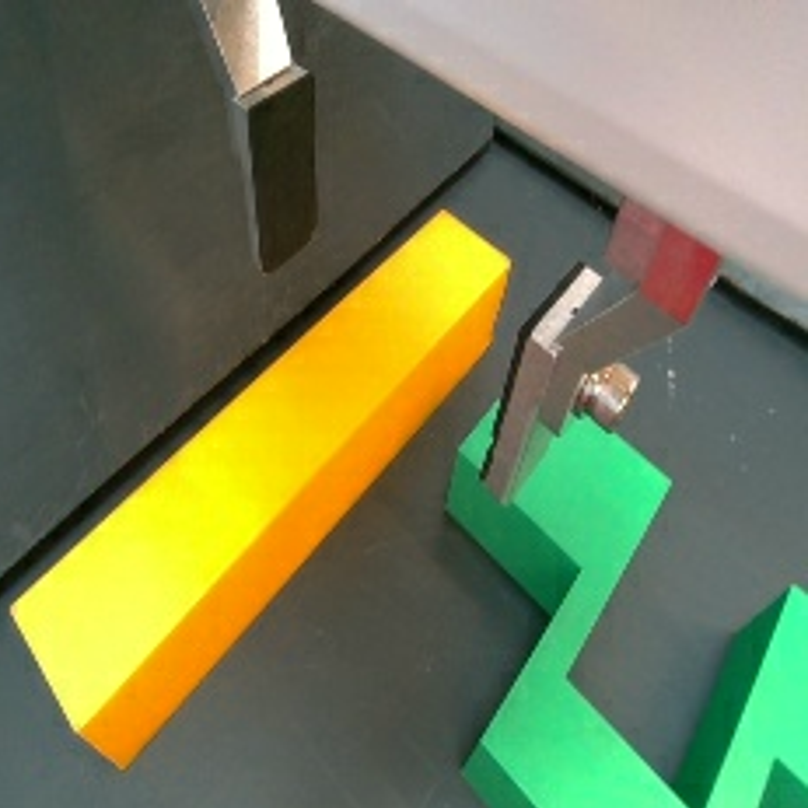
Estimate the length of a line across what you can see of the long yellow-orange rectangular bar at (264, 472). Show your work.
True span ≈ 5.4 cm
Endpoints: (210, 425), (332, 531)
Span in pixels = √((332 − 210)² + (531 − 425)²) = 162 px
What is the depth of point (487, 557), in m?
0.207
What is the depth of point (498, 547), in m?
0.201
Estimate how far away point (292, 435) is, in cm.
18.5
